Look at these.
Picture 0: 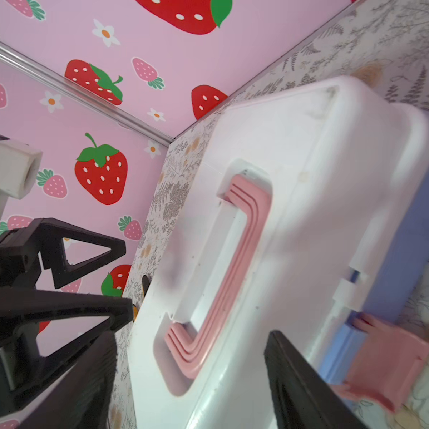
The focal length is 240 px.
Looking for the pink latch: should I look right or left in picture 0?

Right.

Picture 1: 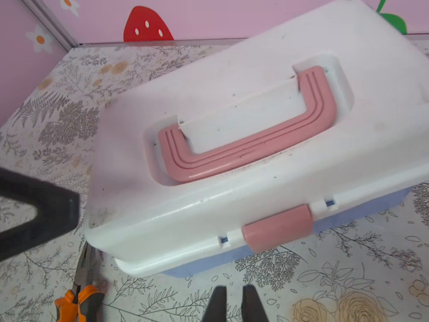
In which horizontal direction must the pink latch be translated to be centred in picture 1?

Left.

